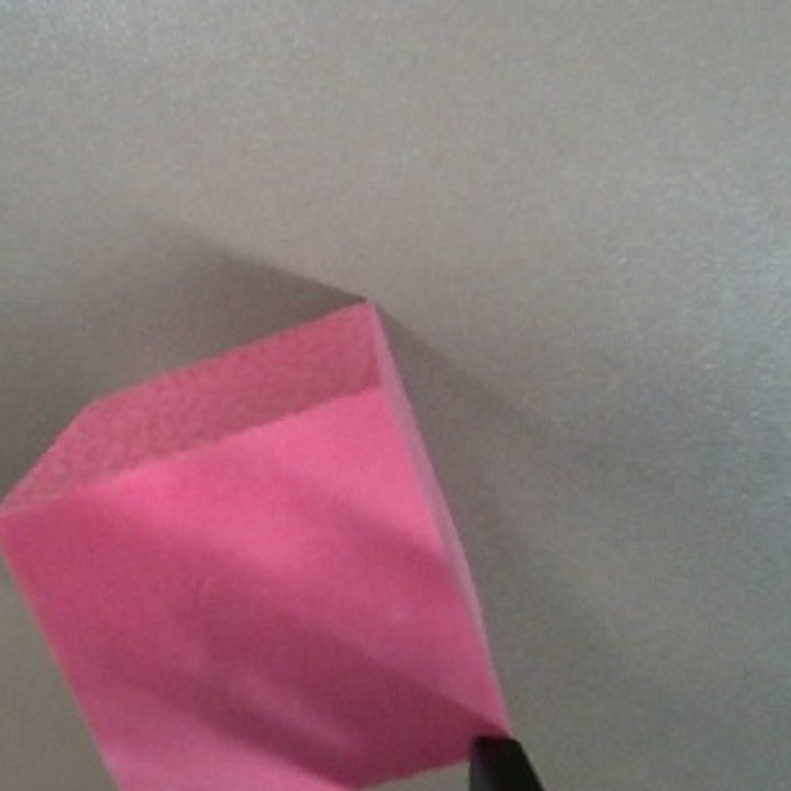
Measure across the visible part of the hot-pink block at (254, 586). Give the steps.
True size ≈ 6.0 cm
Opposite edges: (58, 656), (448, 518)
Size in pixels = √((448 - 58)² + (656 - 518)²) = 414 px
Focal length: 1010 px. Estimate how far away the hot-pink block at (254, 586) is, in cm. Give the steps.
Distance = focal length · true size / size in pixels = 1010 · 6.0 / 414 = 14.6 cm
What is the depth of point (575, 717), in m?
0.213
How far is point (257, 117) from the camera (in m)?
0.183
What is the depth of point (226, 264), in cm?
19.1
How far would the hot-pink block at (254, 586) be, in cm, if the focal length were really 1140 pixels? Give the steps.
Distance = focal length · true size / size in pixels = 1140 · 6.0 / 414 = 16.5 cm
